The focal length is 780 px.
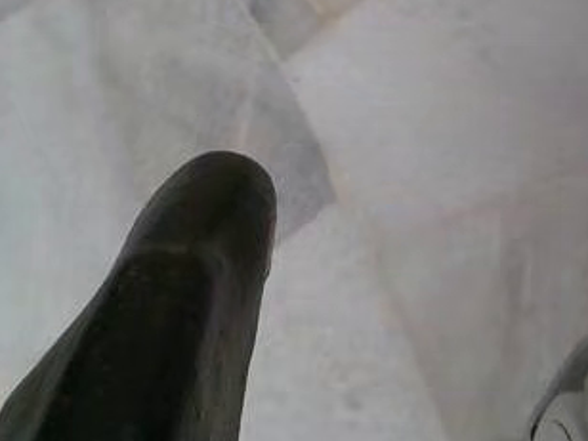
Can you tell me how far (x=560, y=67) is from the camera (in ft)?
2.00

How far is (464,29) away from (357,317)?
0.25 metres

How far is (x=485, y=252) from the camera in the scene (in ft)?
1.91

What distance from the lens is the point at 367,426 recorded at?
0.57 metres

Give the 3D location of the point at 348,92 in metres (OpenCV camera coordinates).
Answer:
(0.045, -0.105, 0.634)

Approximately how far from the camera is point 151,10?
688mm

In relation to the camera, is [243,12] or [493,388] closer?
[493,388]

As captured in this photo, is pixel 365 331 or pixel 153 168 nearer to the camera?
pixel 365 331

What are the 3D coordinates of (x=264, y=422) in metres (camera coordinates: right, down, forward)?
(-0.020, 0.147, 0.582)

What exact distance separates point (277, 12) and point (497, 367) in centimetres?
34.4

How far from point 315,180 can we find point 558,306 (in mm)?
211

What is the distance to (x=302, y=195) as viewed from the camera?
0.62 metres

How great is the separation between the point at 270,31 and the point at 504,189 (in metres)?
0.24

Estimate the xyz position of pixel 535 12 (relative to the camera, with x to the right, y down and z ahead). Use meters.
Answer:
(0.202, -0.174, 0.624)

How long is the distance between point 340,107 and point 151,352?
0.58m

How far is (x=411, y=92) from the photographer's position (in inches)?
24.60

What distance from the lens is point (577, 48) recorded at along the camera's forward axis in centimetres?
61.0

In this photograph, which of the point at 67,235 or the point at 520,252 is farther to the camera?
the point at 67,235

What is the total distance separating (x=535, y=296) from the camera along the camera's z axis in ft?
1.87

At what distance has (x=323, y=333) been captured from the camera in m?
0.59

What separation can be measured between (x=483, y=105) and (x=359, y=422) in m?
0.26
